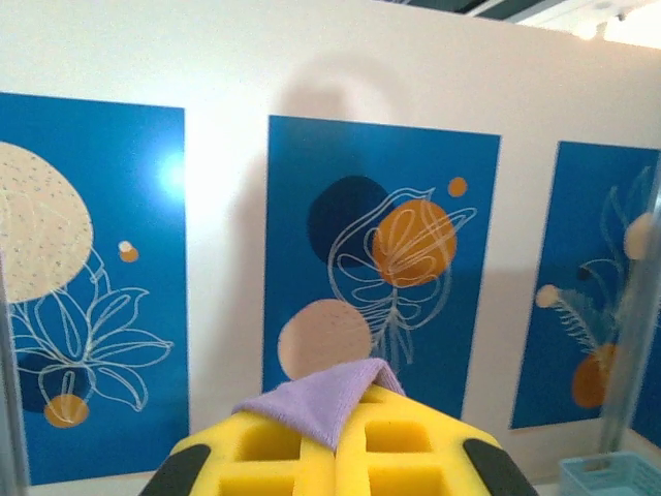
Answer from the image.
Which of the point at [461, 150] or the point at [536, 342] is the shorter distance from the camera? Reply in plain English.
The point at [461, 150], I think.
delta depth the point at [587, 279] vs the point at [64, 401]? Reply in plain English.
About 0.198 metres.
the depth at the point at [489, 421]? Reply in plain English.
It's about 0.862 metres away.
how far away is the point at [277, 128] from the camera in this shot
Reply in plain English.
It's roughly 0.629 metres from the lens.
